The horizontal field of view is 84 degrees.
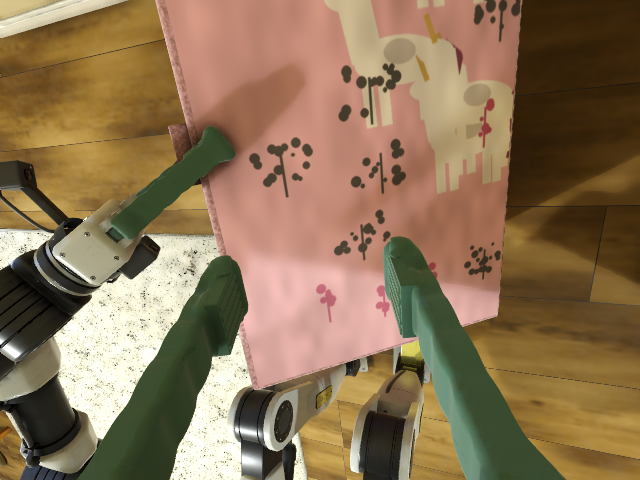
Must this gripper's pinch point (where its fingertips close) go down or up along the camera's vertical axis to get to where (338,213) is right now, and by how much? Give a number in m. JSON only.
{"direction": "up", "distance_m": 0.049}

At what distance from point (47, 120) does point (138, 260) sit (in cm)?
118.0

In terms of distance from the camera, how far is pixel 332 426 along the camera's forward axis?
4.253 ft

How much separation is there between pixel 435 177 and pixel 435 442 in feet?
3.472

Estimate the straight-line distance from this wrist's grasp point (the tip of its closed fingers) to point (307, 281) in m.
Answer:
0.251

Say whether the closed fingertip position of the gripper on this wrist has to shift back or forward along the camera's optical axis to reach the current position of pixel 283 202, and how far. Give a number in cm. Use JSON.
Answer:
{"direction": "forward", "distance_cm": 20.9}

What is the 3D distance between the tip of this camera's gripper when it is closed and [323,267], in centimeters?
24.9

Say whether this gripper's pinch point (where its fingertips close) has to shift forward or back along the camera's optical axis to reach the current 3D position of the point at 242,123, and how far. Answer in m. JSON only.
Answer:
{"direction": "forward", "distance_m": 0.171}

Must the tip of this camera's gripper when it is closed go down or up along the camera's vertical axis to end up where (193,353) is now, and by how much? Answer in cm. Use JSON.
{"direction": "down", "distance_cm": 2.0}

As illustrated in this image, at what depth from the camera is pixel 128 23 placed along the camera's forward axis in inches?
37.11

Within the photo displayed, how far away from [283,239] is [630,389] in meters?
0.994

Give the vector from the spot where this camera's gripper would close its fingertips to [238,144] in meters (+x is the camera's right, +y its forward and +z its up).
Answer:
(-0.077, 0.176, 0.113)

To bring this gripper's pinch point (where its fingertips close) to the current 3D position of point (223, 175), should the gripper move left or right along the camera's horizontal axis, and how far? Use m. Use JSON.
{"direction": "left", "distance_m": 0.094}

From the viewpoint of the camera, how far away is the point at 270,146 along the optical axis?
1.185 ft

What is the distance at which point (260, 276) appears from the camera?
40.6cm

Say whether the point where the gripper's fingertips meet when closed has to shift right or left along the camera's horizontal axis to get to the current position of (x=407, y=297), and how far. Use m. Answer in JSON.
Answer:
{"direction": "right", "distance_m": 0.037}

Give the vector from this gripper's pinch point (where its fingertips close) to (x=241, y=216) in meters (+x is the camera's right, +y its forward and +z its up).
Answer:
(-0.080, 0.201, 0.044)

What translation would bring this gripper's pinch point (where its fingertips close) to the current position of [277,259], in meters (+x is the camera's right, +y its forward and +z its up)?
(-0.045, 0.229, -0.003)

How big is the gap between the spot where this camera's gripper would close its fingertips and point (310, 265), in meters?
0.243

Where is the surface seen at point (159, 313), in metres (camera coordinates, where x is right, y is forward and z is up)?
(-0.616, 1.368, -0.282)
